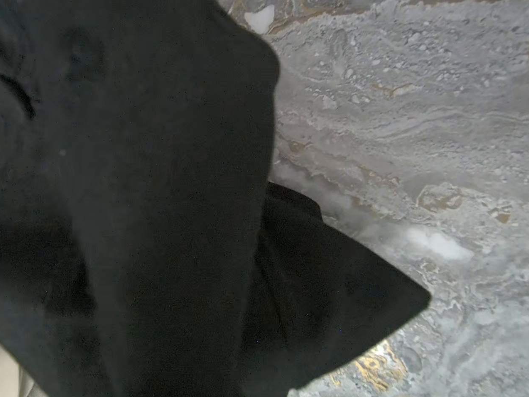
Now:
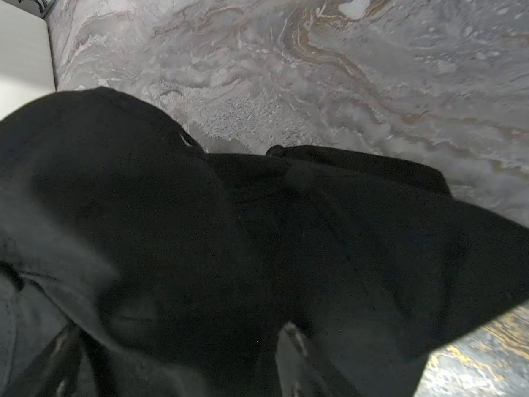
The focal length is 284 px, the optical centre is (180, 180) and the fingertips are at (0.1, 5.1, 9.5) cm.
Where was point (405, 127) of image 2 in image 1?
[291, 154]
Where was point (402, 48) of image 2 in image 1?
[296, 75]
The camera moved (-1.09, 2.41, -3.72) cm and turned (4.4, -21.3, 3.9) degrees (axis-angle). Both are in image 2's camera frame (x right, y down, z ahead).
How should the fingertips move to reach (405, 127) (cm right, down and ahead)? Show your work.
Same point in image 1: (291, 154)
Lens distortion: small
Without the rotation = (291, 154) rotated by (-4.4, 21.3, -3.9) degrees = (438, 159)
Parallax in x = 438 - 405 = 33 px
Pixels from centre = 438 - 180 = 258 px
Depth = (focal length · move right - pixels from centre · move ahead) / parallax = (284 · (-1.09) - 258 · (-3.72)) / 33 = (-309.56 - (-959.76)) / 33 = 650.2 / 33 = 19.7 cm
Right of the camera ≈ 15.7 cm
Down from the camera ≈ -3.4 cm
From the fingertips = (right, down, depth) - fingertips = (15.7, -3.4, 19.7) - (0.1, 5.1, 9.5) = (15.6, -8.5, 10.2) cm
Between the fingers? no
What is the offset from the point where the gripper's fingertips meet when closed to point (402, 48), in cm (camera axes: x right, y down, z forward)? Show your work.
Same point in image 1: (296, 75)
Lens distortion: small
Without the rotation = (296, 75) rotated by (-4.4, 21.3, -3.9) degrees = (433, 62)
Parallax in x = 433 - 402 = 31 px
Pixels from centre = 433 - 180 = 253 px
Depth = (focal length · move right - pixels from centre · move ahead) / parallax = (284 · (-1.09) - 253 · (-3.72)) / 31 = (-309.56 - (-941.16)) / 31 = 631.6 / 31 = 20.4 cm
Right of the camera ≈ 16.0 cm
Down from the camera ≈ -8.8 cm
From the fingertips = (right, down, depth) - fingertips = (16.0, -8.8, 20.4) - (0.1, 5.1, 9.5) = (15.9, -13.9, 10.9) cm
Between the fingers? no
